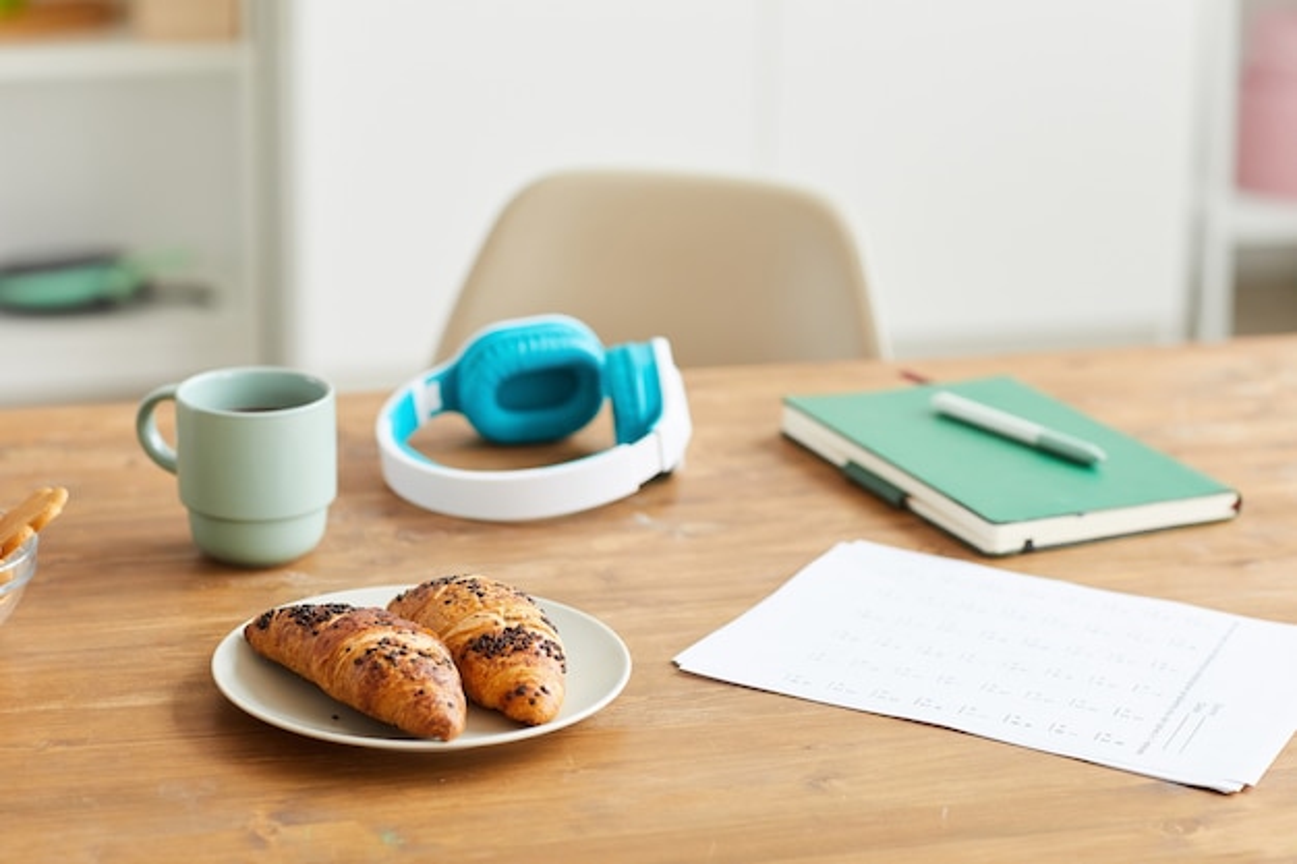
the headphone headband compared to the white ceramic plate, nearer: the white ceramic plate
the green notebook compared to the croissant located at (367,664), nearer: the croissant
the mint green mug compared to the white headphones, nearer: the mint green mug
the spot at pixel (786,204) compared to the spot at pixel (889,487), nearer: the spot at pixel (889,487)
